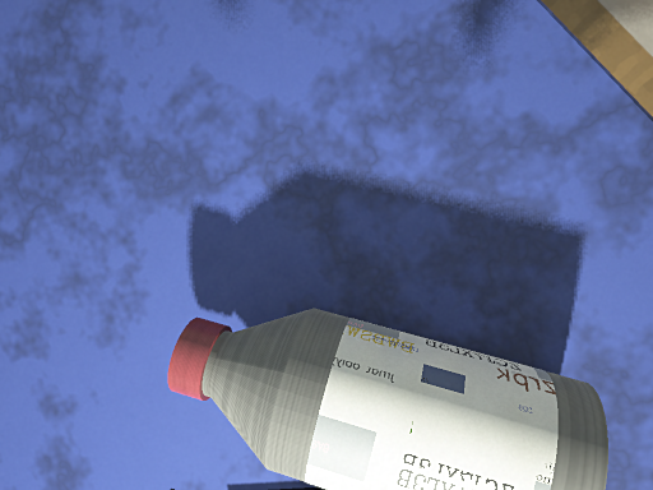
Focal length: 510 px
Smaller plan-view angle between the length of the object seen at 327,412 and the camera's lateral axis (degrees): 13
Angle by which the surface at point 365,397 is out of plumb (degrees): 63
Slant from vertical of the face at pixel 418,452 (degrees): 84
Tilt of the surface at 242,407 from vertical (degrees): 57
